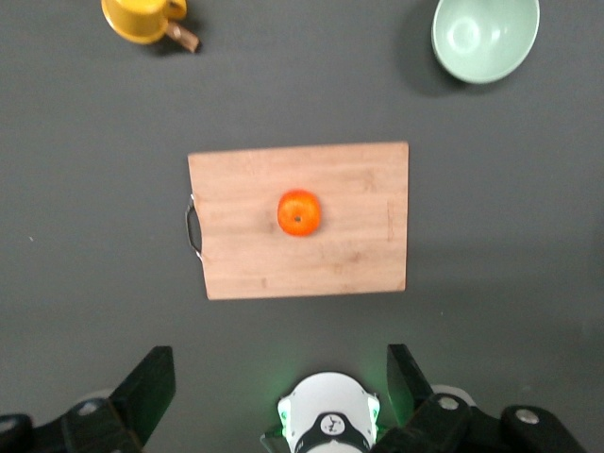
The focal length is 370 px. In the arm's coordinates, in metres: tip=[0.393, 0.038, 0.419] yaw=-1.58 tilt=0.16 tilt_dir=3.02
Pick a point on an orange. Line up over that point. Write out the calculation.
Orange: at (299, 212)
Going straight down, the gripper lands at: (301, 212)
Error right in the image ≈ -0.003 m
Error up in the image ≈ -0.001 m
Image right, in the arm's axes = (cos(yaw), sin(yaw)) = (cos(-1.58), sin(-1.58)) = (-0.009, -1.000)
Image up, in the arm's axes = (-sin(yaw), cos(yaw)) = (1.000, -0.009)
Move = error right × image right + error up × image up = -0.003 × (-0.009, -1.000) + (-0.001) × (1.000, -0.009) = (-0.001, 0.003) m
Target = tip + move = (0.393, 0.038) + (-0.001, 0.003) = (0.392, 0.041) m
Distance to move = √((-0.001)² + 0.003²) = 0.003 m
Already lined up (within 0.02 m)? 0.003 < 0.02, so yes
